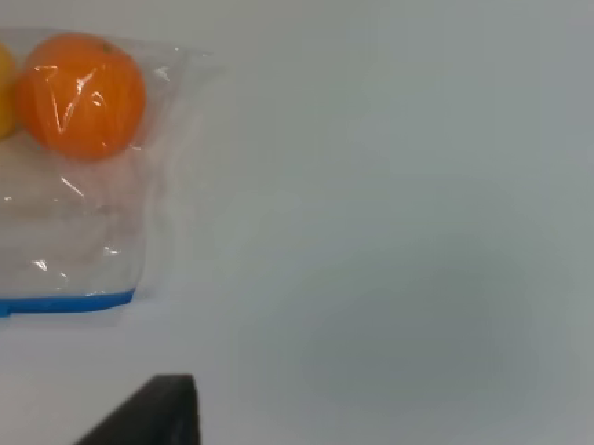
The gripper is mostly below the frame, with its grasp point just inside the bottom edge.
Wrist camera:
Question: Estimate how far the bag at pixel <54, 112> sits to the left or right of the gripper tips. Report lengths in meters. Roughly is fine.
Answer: left by 0.19

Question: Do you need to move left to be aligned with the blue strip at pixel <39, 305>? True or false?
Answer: true

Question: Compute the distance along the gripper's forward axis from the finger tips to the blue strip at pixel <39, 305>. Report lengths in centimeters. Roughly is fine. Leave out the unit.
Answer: 29

